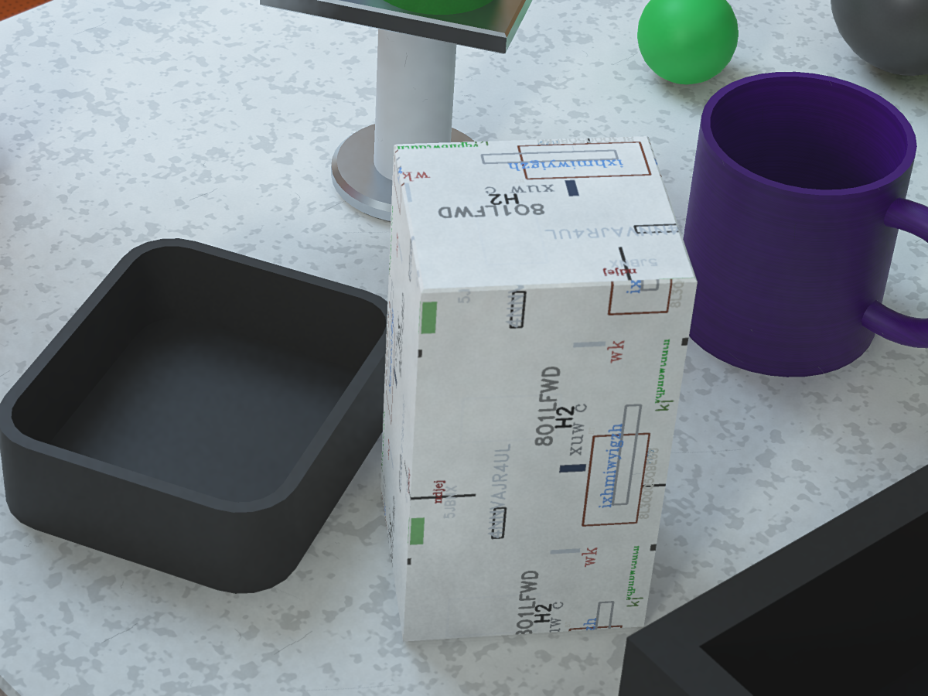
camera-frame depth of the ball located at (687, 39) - 0.849 meters
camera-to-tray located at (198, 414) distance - 0.709 meters
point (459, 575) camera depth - 0.627 meters
